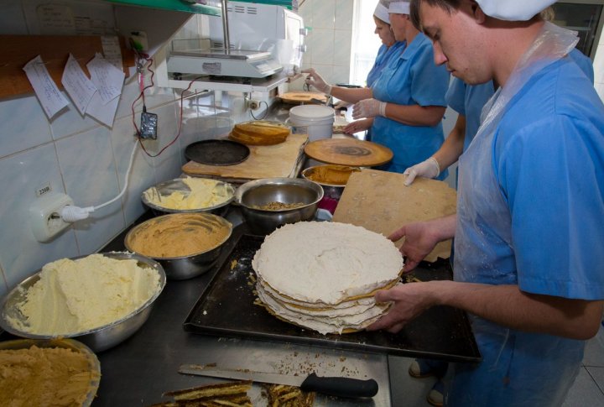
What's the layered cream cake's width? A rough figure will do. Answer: 314 millimeters
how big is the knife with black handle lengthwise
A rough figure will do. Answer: 350 millimeters
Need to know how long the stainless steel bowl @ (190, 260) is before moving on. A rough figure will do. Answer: 227 millimeters
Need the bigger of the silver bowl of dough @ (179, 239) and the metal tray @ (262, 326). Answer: The metal tray
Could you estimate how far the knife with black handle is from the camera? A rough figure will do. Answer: 823 millimeters
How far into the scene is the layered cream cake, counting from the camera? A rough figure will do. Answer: 992 millimeters
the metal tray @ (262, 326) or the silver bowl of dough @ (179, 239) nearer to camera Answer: The metal tray
